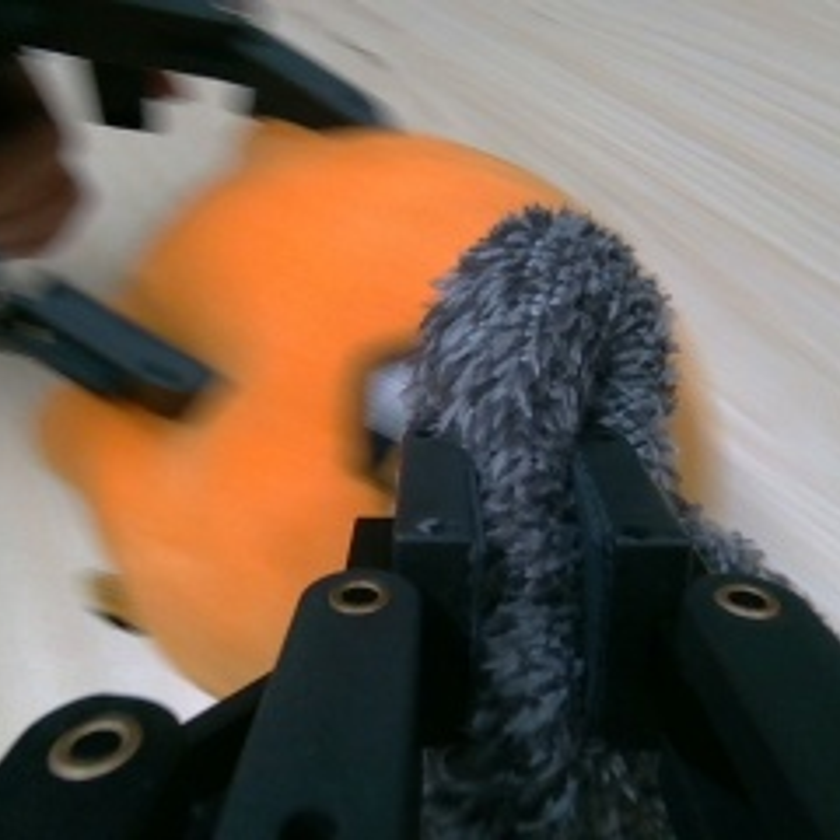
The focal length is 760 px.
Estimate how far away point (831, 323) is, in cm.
23.0
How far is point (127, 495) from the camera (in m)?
0.142
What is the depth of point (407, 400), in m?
0.102
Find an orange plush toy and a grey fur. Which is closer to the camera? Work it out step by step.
Orange plush toy: pixel (281, 285), depth ≈ 12.9 cm
Grey fur: pixel (544, 348), depth ≈ 9.5 cm
Depths: 9.5 < 12.9
Closer to the camera: grey fur
